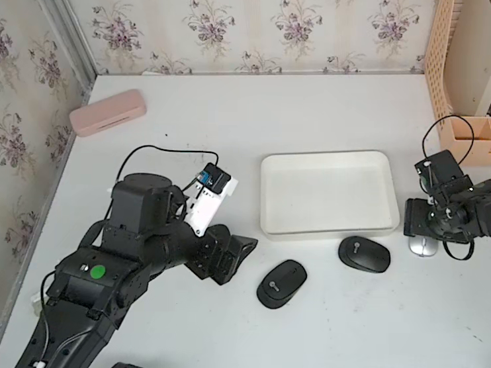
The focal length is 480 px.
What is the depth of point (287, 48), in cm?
121.8
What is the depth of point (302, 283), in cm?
87.5
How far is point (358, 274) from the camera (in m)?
0.90
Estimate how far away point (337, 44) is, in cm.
121.7
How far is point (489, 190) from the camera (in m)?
0.69
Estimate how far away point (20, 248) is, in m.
0.96
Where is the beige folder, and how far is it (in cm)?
(482, 36), 100.3 cm
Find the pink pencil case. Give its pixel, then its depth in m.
(97, 115), 1.115 m
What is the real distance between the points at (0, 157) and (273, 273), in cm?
55.8
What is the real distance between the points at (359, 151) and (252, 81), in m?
0.37
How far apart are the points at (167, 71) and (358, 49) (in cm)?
49.7
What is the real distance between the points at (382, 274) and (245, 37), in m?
0.64
